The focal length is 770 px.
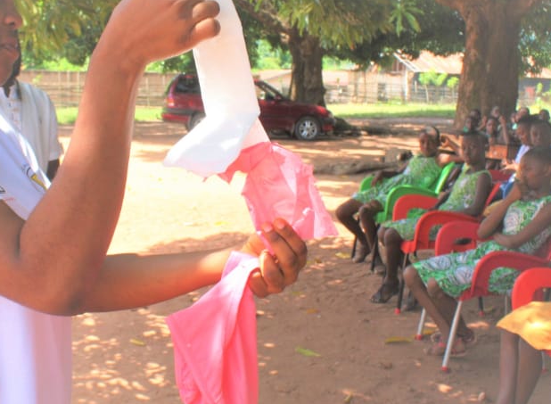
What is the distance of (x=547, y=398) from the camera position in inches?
177

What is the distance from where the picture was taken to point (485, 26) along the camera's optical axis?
1351cm

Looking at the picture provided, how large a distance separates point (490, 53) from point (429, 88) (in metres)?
37.2

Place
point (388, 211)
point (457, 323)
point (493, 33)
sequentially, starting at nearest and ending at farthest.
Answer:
point (457, 323)
point (388, 211)
point (493, 33)

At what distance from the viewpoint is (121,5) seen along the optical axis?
985 mm

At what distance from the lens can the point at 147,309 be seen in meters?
6.10

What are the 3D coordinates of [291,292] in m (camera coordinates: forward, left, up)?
(6.48, -0.13, -0.76)

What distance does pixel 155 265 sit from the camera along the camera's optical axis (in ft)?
4.23

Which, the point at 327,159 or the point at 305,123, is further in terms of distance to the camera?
the point at 305,123

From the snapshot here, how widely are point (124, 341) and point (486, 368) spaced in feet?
7.96

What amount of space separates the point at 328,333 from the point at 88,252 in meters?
4.69

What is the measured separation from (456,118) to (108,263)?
1393 centimetres

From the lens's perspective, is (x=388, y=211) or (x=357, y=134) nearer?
(x=388, y=211)

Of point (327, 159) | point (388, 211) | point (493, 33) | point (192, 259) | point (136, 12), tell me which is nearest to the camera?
point (136, 12)

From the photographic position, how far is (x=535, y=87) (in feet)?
175

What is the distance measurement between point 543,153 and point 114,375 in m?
3.05

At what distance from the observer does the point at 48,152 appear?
142 inches

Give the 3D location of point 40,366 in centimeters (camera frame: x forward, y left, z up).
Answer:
(121, 38, -26)

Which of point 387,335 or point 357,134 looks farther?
point 357,134

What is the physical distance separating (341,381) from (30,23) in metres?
2.93

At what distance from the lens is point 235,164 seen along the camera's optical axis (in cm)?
132

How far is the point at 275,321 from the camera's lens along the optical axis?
5754 millimetres

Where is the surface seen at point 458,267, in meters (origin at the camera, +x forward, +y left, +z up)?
(4.84, -1.13, -0.41)
